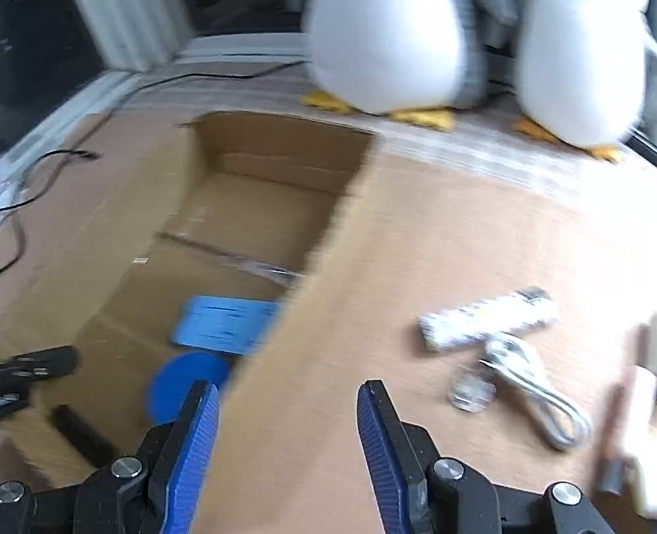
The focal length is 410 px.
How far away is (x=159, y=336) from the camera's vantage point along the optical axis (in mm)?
243

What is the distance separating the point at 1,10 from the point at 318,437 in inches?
25.78

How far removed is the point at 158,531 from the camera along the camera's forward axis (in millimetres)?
56

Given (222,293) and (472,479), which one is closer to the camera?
(472,479)

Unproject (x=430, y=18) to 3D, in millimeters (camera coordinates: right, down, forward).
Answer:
(89, -205, 284)

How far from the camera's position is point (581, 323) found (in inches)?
8.53

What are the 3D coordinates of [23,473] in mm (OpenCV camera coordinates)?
(-204, 140, 191)

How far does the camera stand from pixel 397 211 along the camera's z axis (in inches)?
11.43

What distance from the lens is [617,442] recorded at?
157 mm

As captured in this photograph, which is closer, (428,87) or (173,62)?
(428,87)

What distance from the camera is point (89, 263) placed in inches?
9.88

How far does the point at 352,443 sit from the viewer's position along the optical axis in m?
0.20

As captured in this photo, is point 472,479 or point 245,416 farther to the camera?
point 245,416

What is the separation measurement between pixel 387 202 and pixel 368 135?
6.6cm

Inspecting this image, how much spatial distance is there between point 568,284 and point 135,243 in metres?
0.31

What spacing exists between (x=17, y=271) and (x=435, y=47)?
44.2cm

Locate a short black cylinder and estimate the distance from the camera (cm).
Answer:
(83, 431), 19.2 cm

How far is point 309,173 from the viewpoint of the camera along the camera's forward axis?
30.0 cm
